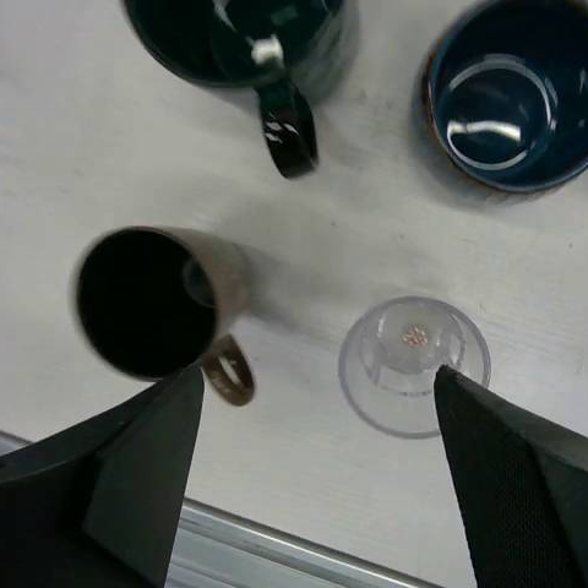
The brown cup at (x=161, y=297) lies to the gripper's left.
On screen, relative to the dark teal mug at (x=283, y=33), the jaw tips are lower.
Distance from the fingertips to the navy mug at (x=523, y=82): 18.4 cm.
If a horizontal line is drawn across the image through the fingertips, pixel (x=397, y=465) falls below it.
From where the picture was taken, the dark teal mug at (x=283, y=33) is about 25.1 cm away.
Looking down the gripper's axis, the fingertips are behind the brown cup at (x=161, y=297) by 8.5 cm.
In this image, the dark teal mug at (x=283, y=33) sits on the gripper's left.
